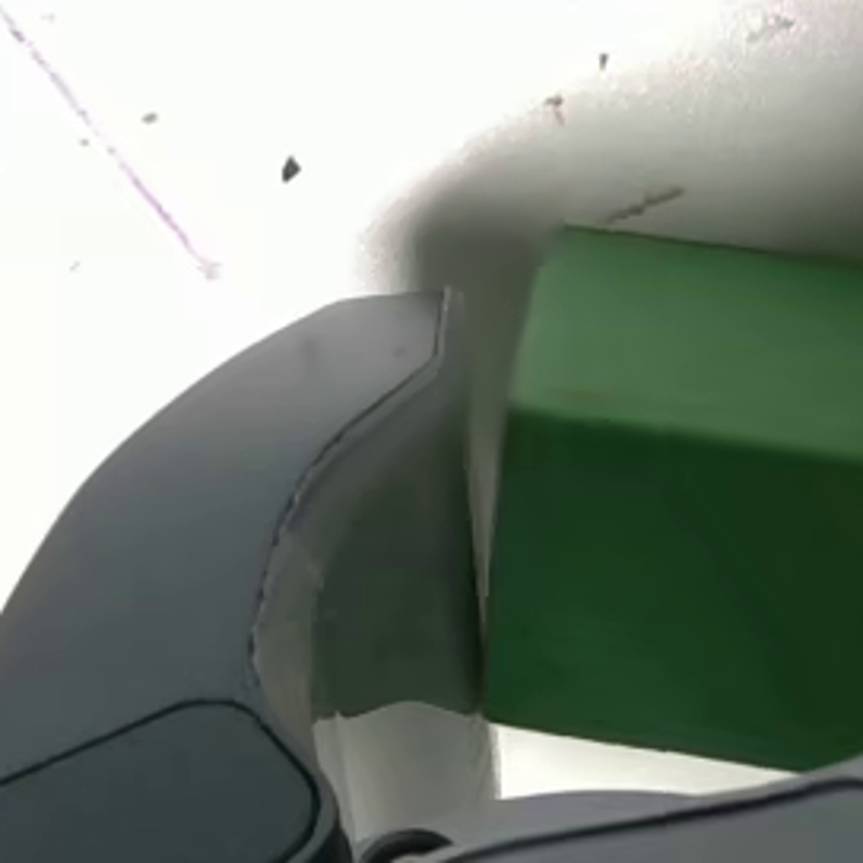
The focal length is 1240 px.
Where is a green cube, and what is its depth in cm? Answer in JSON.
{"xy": [728, 474], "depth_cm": 10.6}
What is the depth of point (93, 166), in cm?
14.8
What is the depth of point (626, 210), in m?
0.139
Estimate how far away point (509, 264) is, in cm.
14.5
